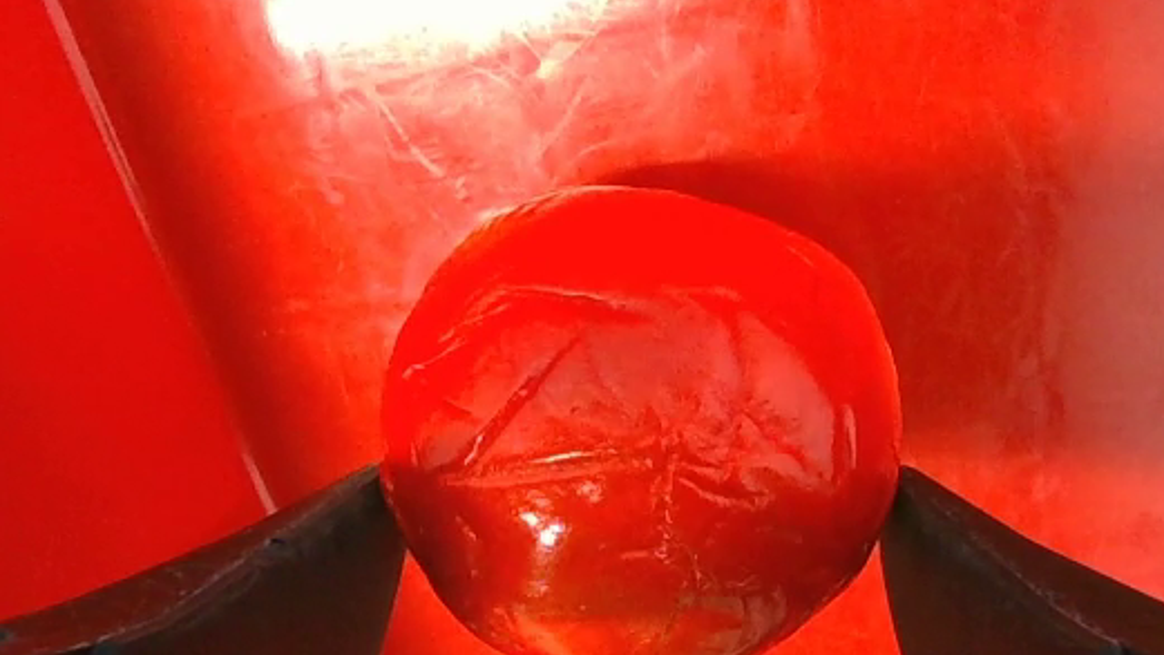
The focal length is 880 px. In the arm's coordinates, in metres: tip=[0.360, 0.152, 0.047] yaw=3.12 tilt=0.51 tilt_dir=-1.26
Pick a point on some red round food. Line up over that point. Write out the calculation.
Red round food: at (644, 405)
Going straight down, the gripper lands at: (638, 487)
Offset right in the image ≈ 0.007 m
Offset up in the image ≈ 0.027 m
Image right, in the arm's axes = (cos(yaw), sin(yaw)) = (cos(3.12), sin(3.12)) = (-1.000, 0.022)
Image up, in the arm's axes = (-sin(yaw), cos(yaw)) = (-0.022, -1.000)
Move = offset right * image right + offset up * image up = 0.007 * (-1.000, 0.022) + 0.027 * (-0.022, -1.000) = (-0.008, -0.027) m
New position = tip + move = (0.360, 0.152) + (-0.008, -0.027) = (0.352, 0.125) m
Distance to move = sqrt((-0.008)^2 + (-0.027)^2) = 0.028 m
Already lined up (within 0.02 m)? 0.028 >= 0.02, so no
